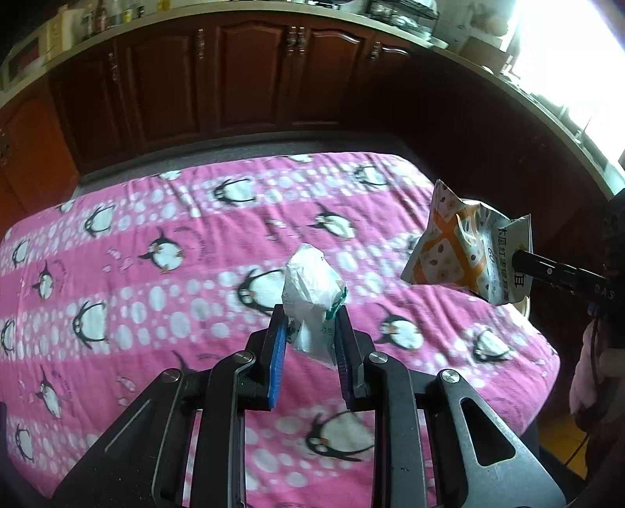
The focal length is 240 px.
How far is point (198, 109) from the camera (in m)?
0.890
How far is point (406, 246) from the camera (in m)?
0.271
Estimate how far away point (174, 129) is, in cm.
91.9
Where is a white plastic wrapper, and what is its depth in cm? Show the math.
Location: (313, 293)
Endpoints: (282, 299), (337, 307)
Apparent size = sqrt((337 - 282)^2 + (307 - 299)^2) = 56 px
Physical size ≈ 2.5 cm
Distance from the camera = focal length * physical size / apparent size = 240 * 2.5 / 56 = 10.7 cm
